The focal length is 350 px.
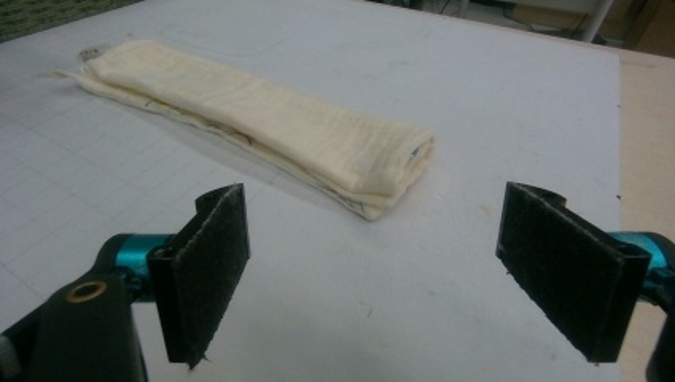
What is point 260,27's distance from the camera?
411 mm

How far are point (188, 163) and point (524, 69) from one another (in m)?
0.319

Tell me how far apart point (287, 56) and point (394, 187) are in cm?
23.0

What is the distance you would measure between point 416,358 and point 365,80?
244 millimetres

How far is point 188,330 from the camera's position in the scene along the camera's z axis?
0.069 metres

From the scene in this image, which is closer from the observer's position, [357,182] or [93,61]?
[357,182]

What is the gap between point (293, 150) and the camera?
0.216 meters

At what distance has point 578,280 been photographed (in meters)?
0.072

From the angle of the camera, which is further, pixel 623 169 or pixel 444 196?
pixel 623 169

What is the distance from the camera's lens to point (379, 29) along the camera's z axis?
410 millimetres

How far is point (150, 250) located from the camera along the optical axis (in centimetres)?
7.1

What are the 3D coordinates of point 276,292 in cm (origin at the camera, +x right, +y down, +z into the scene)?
(-2.9, 4.9, 16.5)

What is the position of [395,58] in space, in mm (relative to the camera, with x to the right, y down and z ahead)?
(60, -135, 353)

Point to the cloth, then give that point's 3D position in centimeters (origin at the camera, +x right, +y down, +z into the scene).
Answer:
(263, 120), at (-5.0, -4.8, 23.5)

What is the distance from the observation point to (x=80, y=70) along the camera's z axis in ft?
1.073

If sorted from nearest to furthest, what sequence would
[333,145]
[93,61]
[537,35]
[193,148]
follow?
[333,145], [193,148], [93,61], [537,35]

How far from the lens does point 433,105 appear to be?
11.28 inches

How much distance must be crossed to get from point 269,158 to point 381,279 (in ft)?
0.364
